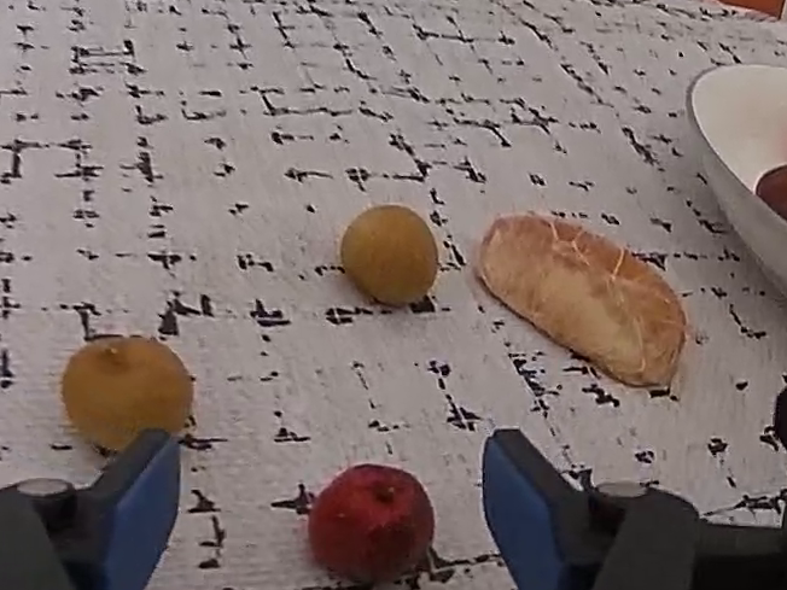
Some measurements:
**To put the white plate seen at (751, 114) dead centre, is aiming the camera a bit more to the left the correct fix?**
No

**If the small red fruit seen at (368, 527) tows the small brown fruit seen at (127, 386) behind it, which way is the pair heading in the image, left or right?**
Right

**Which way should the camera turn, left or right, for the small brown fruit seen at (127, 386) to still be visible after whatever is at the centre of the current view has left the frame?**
Left

